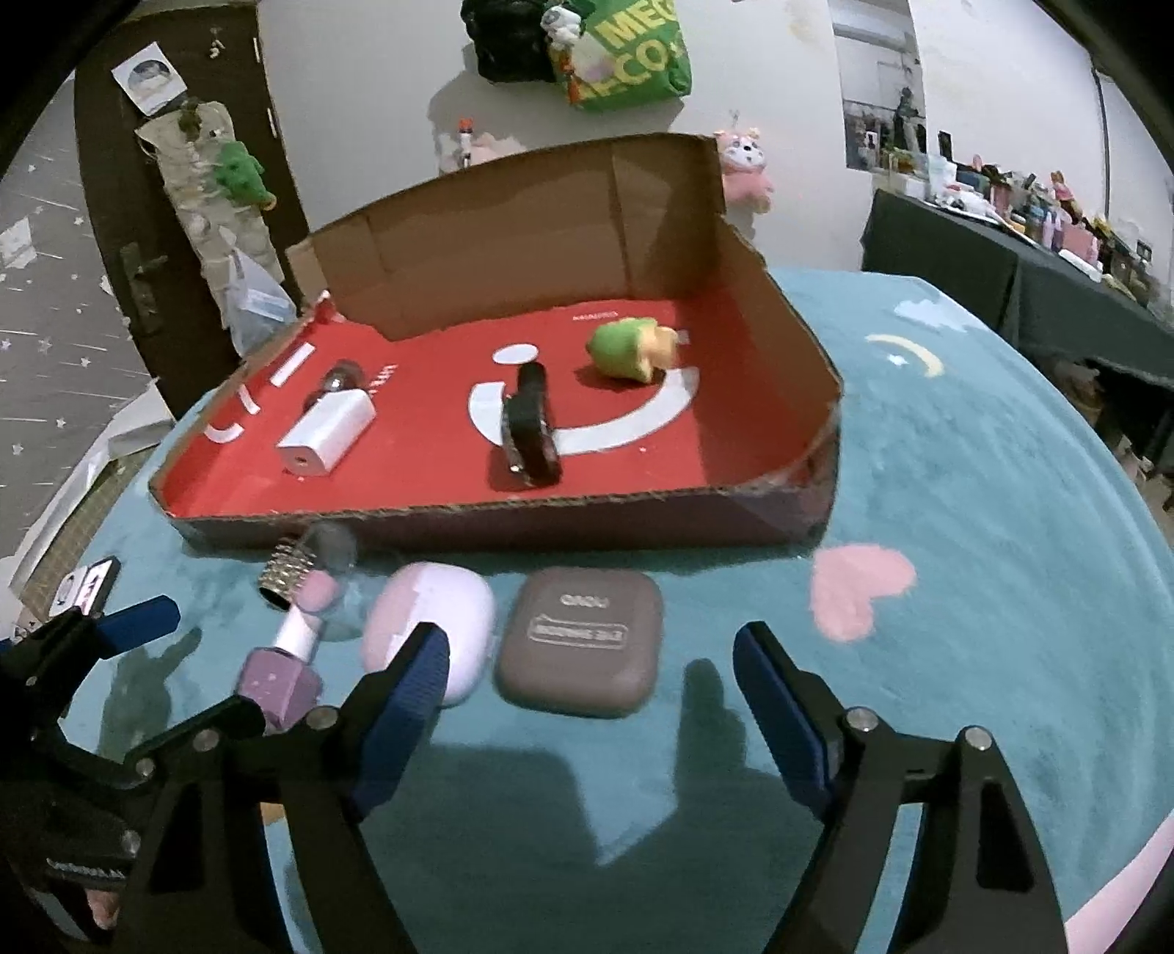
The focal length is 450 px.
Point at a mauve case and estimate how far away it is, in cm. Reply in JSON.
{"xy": [580, 647], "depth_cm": 12.9}
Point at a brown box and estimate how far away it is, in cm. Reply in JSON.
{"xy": [625, 216], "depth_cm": 28.7}
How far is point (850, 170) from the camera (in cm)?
86.2
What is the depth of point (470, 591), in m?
0.148
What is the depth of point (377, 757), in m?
0.066
